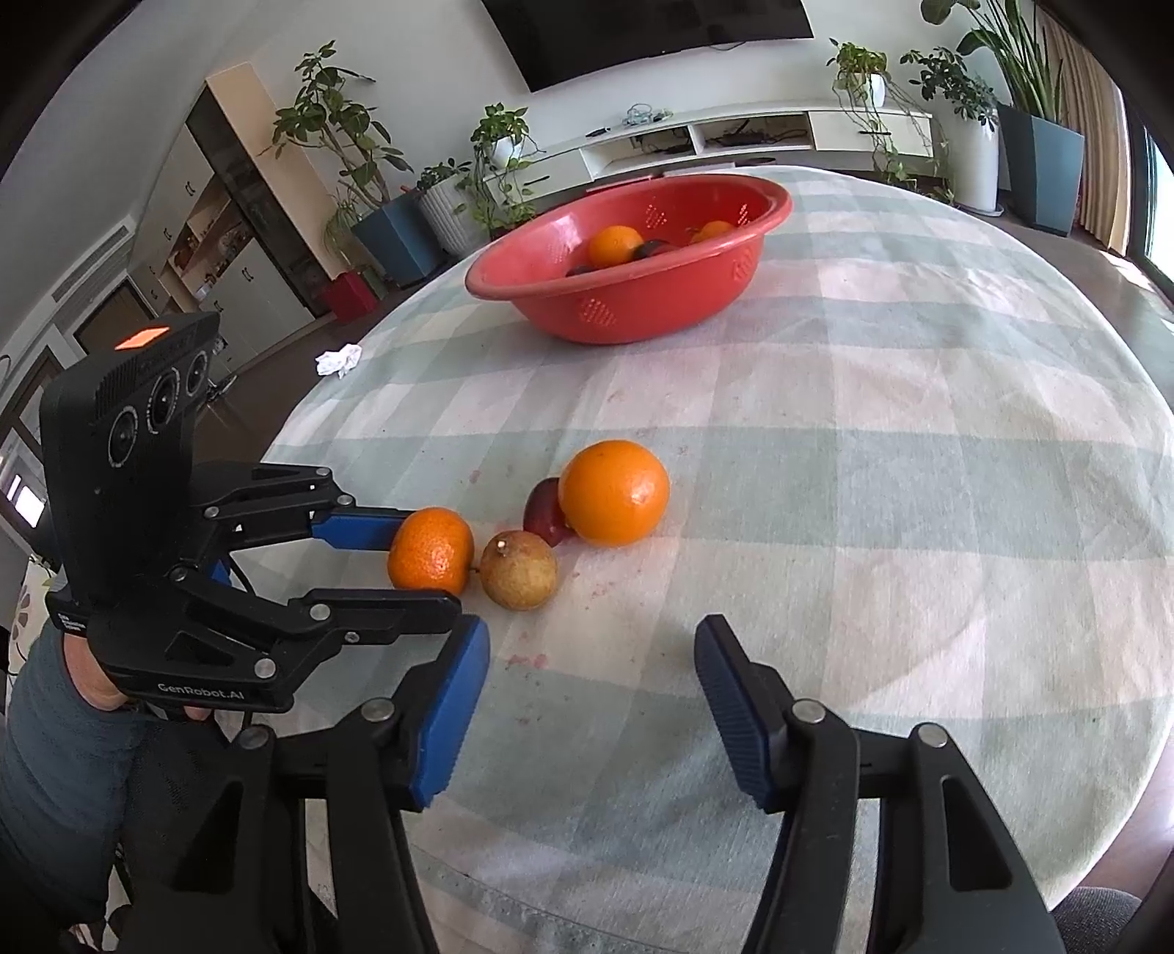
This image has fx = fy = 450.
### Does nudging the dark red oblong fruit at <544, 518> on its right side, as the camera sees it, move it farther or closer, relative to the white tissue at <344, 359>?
Closer

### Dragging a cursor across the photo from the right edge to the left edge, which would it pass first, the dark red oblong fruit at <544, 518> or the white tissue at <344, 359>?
The dark red oblong fruit

